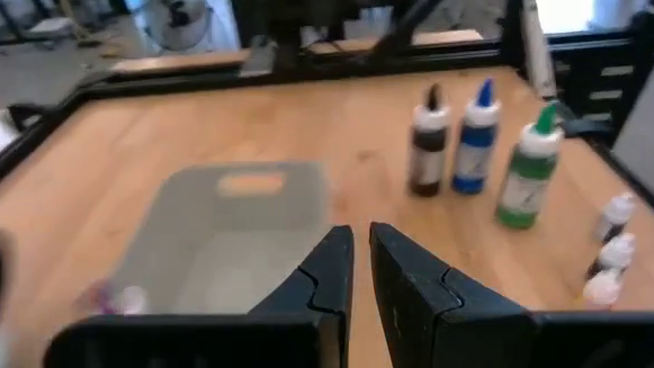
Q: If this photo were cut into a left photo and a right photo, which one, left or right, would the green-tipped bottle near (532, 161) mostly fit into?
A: Right
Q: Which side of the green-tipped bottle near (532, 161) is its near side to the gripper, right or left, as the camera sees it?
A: Left
